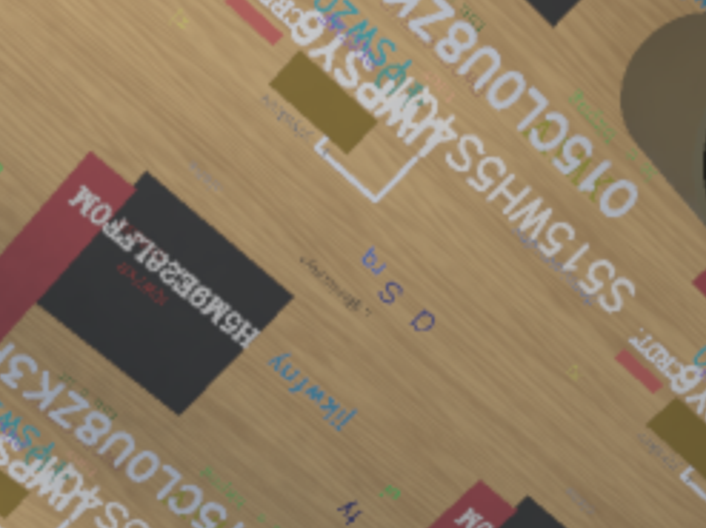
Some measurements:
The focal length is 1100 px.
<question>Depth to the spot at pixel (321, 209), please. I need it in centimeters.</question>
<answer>45.5</answer>
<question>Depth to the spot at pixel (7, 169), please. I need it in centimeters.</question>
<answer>43.8</answer>
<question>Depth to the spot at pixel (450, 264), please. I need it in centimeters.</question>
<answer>46.7</answer>
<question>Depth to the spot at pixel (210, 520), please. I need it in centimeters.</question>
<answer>49.5</answer>
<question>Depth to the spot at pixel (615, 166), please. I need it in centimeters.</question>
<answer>46.0</answer>
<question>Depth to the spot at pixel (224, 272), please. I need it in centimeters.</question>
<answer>45.9</answer>
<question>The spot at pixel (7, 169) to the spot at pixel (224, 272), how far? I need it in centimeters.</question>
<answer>9.8</answer>
